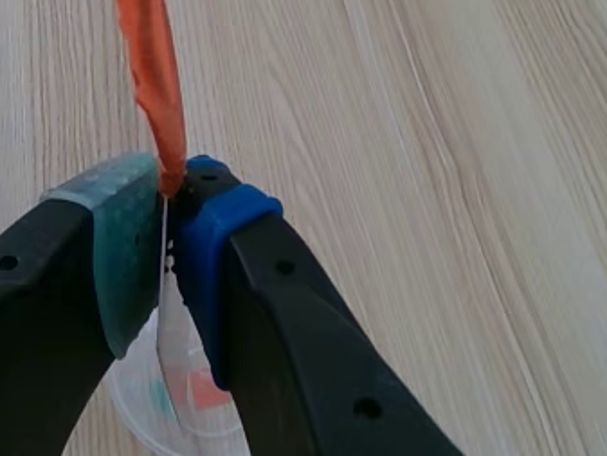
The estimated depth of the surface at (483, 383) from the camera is 16.0 in.
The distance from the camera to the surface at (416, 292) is 16.5 in.
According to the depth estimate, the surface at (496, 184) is 17.9 in from the camera.
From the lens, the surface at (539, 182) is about 18.1 in away.
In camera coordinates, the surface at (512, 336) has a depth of 16.5 in.
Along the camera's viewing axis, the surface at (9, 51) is 17.5 in out.
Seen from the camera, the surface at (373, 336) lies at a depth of 16.0 in.
